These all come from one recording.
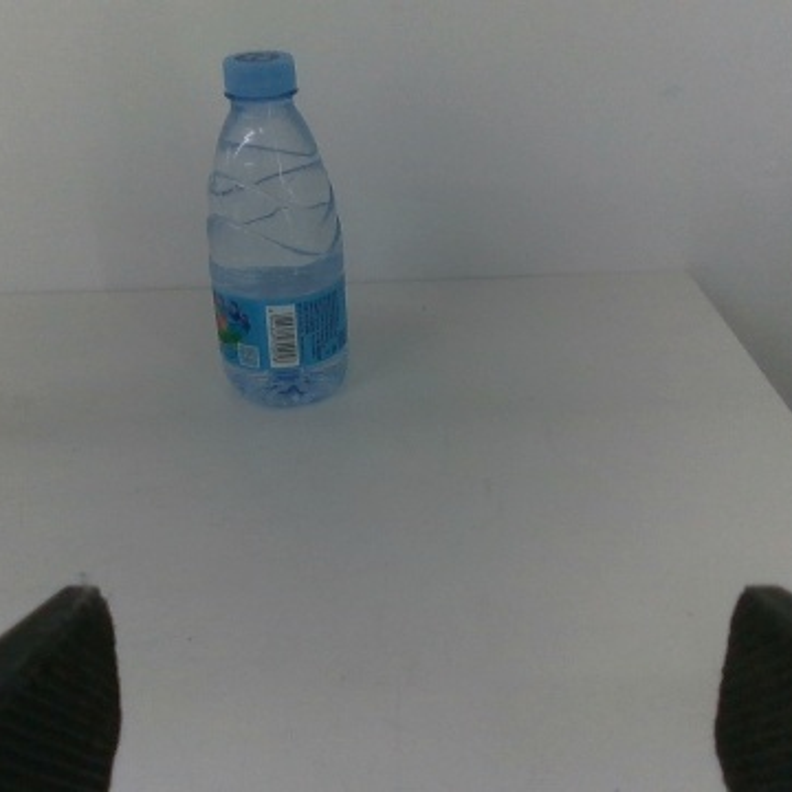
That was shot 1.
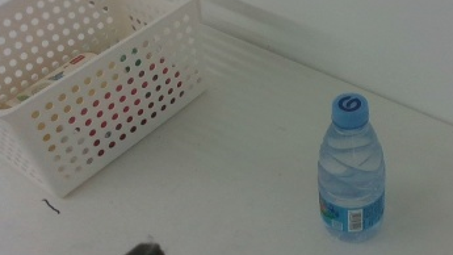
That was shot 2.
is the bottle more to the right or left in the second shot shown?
Right.
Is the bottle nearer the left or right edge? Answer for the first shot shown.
Left.
